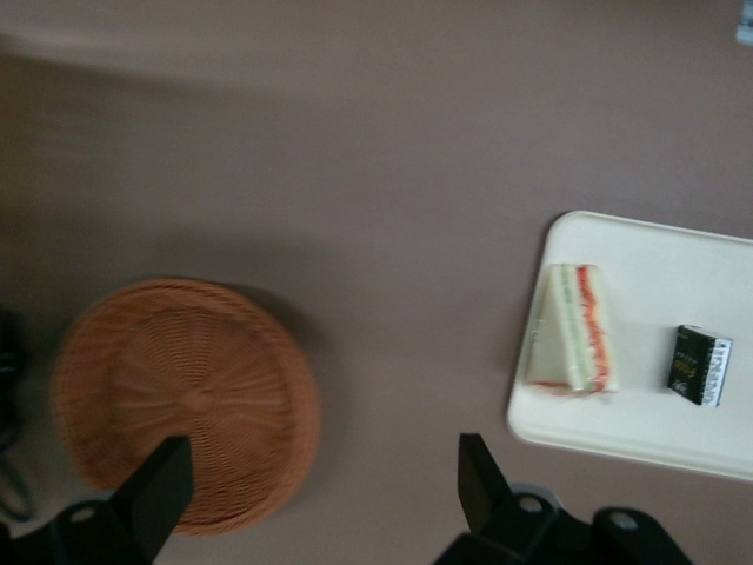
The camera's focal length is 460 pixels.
Please say if the reddish-brown basket at pixel (188, 394) is on the left or right of the tool. Use a full sentence. To center on the reddish-brown basket at pixel (188, 394), the arm must translate left.
Could you work out how far sideways the hand must move to line up with the small black packet at pixel (699, 365)? Use a full sentence. To line the gripper up with the small black packet at pixel (699, 365), it needs to move 13.3 inches to the right.
How far must I translate sideways so my jaws align with the sandwich at pixel (573, 330)? Use a full sentence. For the fingers to line up with the sandwich at pixel (573, 330), the hand should shift 7.9 inches to the right.
How far away does the small black packet at pixel (699, 365) sit from the point where this was shot? Use a full sentence. The depth of the small black packet at pixel (699, 365) is 18.1 inches.
How far must you still advance to be level with the sandwich at pixel (573, 330)? Use a full sentence. The gripper's remaining advance to be level with the sandwich at pixel (573, 330) is 10.8 inches.
